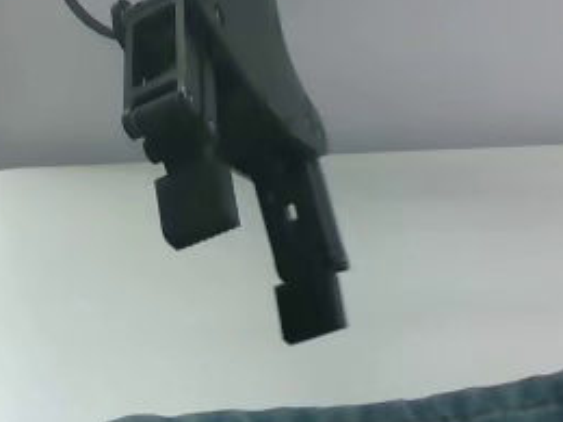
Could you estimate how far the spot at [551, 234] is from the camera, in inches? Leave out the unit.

25.2

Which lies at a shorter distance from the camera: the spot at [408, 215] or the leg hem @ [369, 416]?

leg hem @ [369, 416]

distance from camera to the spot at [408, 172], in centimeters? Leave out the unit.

74.6

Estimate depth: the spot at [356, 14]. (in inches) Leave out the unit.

30.7

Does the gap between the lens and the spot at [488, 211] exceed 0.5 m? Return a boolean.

true

